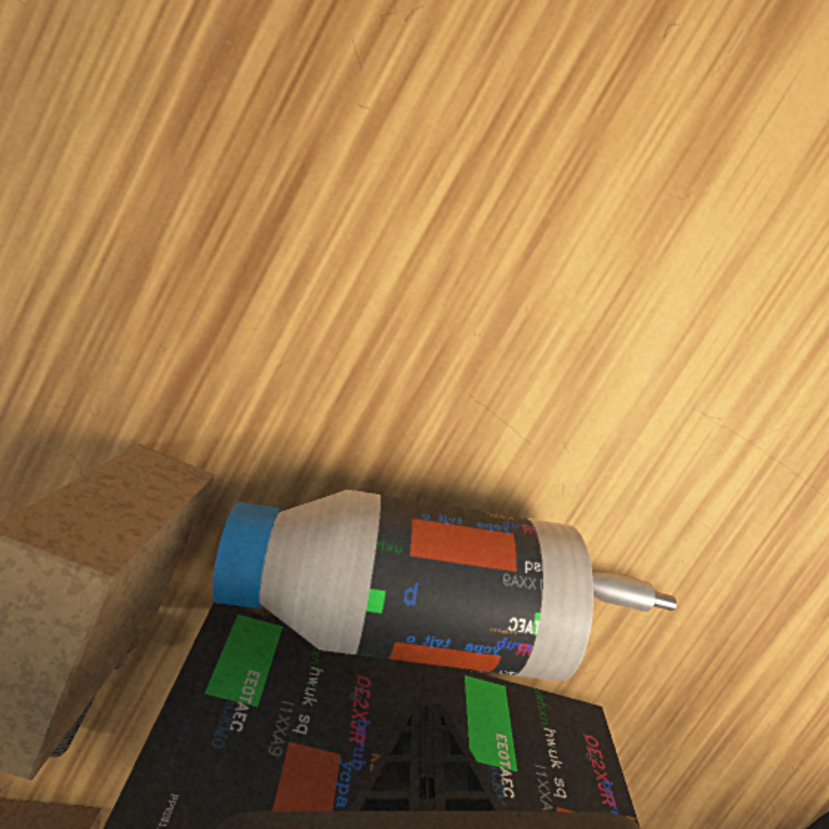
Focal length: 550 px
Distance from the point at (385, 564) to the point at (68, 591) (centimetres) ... 7 centimetres
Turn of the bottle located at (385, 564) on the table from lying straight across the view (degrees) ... 11°
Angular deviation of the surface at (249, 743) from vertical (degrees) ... 15°
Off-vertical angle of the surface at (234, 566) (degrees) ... 78°
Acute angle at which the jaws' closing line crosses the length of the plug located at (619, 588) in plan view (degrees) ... 17°
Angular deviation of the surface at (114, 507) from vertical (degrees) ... 0°
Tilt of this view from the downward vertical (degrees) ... 12°
